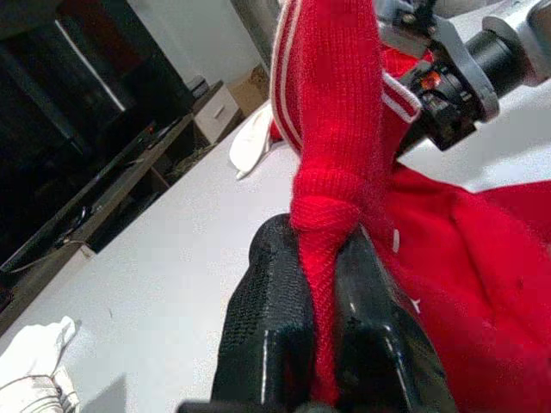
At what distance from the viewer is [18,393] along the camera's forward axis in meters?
0.294

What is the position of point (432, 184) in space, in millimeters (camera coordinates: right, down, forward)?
(118, -17, 263)

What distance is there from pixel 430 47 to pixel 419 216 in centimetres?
11.8

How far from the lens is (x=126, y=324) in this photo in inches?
18.78

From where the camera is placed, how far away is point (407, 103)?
0.128 m

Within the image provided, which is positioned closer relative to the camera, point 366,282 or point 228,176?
point 366,282

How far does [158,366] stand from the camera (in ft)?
1.223

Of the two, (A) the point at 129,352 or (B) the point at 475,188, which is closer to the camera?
(B) the point at 475,188

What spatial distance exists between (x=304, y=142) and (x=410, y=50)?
0.221 m

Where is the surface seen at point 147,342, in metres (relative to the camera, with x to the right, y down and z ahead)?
(-0.154, 0.164, 0.418)

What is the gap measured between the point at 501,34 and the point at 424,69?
50mm

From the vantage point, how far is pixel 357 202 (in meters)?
0.071

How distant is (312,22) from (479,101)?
0.206 m

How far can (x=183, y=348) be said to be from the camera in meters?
0.373

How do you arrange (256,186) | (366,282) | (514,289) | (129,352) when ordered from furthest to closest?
(256,186) → (129,352) → (514,289) → (366,282)

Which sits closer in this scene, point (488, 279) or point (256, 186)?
point (488, 279)

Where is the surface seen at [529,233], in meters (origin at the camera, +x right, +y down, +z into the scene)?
(0.165, 0.018, 0.226)

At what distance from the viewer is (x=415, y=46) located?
0.247 metres

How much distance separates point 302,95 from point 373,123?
1.7 centimetres

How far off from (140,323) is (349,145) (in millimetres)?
464

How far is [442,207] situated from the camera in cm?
25.8

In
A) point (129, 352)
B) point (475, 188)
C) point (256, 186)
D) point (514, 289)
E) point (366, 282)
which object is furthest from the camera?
point (256, 186)

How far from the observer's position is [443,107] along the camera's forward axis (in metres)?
0.239
